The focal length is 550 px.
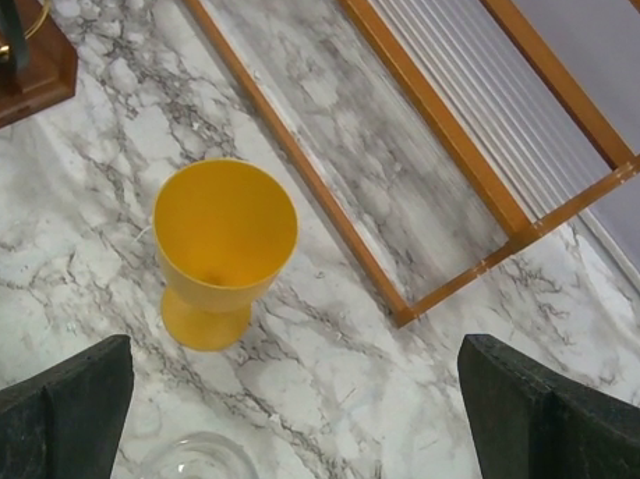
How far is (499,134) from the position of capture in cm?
42.9

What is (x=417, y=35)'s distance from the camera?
43.6 cm

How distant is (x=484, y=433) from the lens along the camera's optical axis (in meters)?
0.127

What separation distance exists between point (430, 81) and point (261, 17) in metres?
0.256

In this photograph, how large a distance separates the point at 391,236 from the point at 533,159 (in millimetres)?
156

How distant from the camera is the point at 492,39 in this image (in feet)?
1.498

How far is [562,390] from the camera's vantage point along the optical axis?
0.098 meters

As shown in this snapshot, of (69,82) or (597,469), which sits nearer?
(597,469)

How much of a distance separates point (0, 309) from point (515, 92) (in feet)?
1.432

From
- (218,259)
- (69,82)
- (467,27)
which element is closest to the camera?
(218,259)

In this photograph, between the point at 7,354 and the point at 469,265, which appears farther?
the point at 469,265

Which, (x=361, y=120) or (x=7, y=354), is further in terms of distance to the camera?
(x=361, y=120)

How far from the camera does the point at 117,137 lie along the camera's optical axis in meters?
0.502

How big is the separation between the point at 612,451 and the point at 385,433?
409mm

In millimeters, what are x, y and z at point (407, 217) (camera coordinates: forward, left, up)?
(548, -87, 21)

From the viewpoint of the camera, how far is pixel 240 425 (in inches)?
16.93

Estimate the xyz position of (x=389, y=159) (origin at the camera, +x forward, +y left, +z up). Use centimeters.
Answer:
(57.0, -7.1, 8.2)

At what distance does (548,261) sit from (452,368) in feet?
0.562

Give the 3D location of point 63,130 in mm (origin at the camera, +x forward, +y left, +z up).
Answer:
(491, 227, 96)

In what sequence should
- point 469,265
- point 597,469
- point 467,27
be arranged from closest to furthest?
point 597,469, point 467,27, point 469,265

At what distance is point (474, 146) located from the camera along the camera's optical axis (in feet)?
1.315

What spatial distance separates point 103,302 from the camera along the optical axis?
1.446 ft

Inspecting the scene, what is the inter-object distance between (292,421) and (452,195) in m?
0.284
